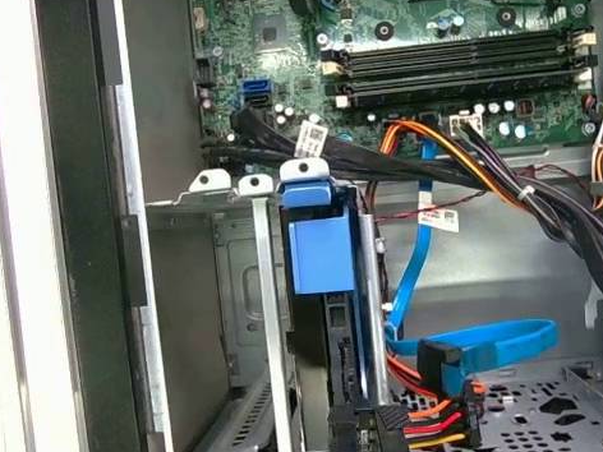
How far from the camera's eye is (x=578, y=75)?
0.932 ft

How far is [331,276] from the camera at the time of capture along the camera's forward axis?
0.182 meters

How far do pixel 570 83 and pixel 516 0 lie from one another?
0.062 meters

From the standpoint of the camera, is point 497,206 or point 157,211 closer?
point 157,211

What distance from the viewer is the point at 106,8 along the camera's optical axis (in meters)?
0.178

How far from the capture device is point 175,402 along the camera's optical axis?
9.23 inches

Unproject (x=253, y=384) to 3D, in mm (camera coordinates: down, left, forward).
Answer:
(107, 32, 340)

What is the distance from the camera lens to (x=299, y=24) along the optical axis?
0.323 m

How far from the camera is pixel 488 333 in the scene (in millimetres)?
216

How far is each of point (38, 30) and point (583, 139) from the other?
29.3 centimetres

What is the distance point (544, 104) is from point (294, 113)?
0.512 ft

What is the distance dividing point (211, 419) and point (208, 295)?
0.242ft

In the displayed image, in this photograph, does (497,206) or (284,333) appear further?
(497,206)

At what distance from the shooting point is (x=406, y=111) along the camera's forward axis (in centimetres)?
31.1

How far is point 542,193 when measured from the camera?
0.255 m

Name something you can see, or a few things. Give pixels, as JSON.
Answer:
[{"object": "blue data cable", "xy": [470, 350]}]

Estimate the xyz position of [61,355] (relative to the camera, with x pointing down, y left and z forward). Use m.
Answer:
(0.092, 0.170, 0.368)

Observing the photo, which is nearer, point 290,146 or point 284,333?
point 284,333
